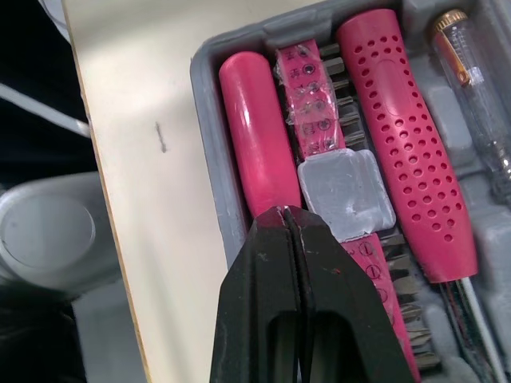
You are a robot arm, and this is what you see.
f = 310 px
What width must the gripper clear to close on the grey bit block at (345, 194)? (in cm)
I'd say 2.7 cm.

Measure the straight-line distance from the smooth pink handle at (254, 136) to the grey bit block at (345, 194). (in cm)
About 3.8 cm, straight-line.

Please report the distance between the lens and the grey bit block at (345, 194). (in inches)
The depth is 4.3 in.

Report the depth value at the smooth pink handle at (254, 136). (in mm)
The smooth pink handle at (254, 136) sits about 114 mm away.

